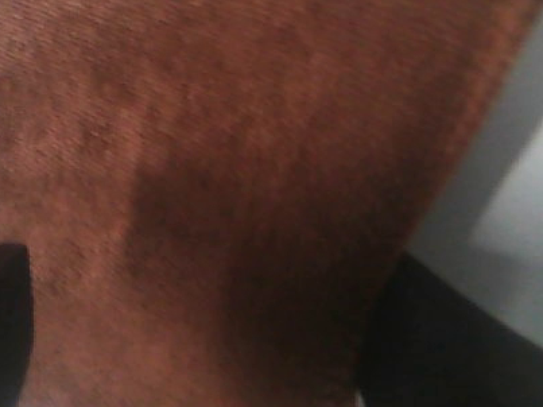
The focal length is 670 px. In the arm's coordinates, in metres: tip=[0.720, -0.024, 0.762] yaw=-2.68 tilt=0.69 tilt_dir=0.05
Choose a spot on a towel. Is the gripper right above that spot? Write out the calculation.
Towel: at (187, 57)
Spot straight below the gripper: (198, 284)
Offset right in the picture ≈ -0.003 m
Offset up in the picture ≈ 0.042 m
Picture right, in the arm's axes = (cos(yaw), sin(yaw)) = (cos(-2.68), sin(-2.68)) = (-0.895, -0.445)
Picture up, in the arm's axes = (-sin(yaw), cos(yaw)) = (0.445, -0.895)
Move = offset right * picture right + offset up * picture up = -0.003 * (-0.895, -0.445) + 0.042 * (0.445, -0.895) = (0.021, -0.036) m
Target = tip + move = (0.720, -0.024) + (0.021, -0.036) = (0.741, -0.060) m
Distance to move = sqrt(0.021^2 + (-0.036)^2) = 0.042 m
Lined up (within 0.02 m)? 0.042 >= 0.02, so no
